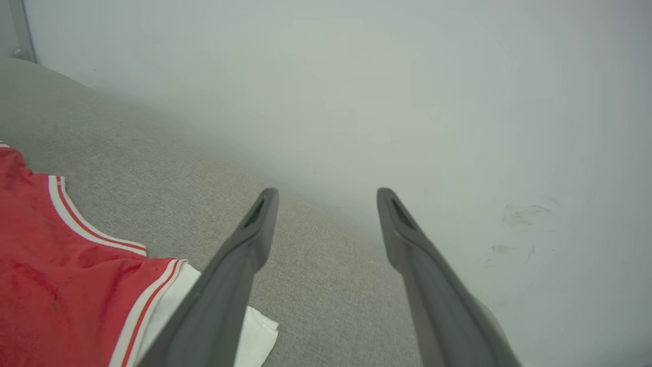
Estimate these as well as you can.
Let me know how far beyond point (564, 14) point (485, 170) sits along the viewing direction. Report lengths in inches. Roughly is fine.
5 in
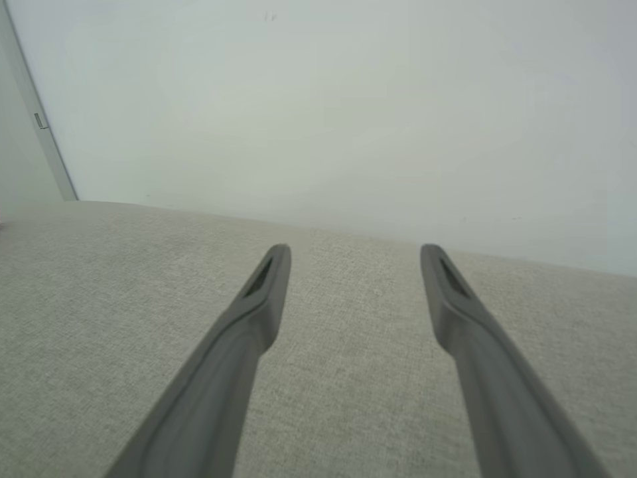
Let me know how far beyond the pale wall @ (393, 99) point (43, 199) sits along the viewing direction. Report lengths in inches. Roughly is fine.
15 in
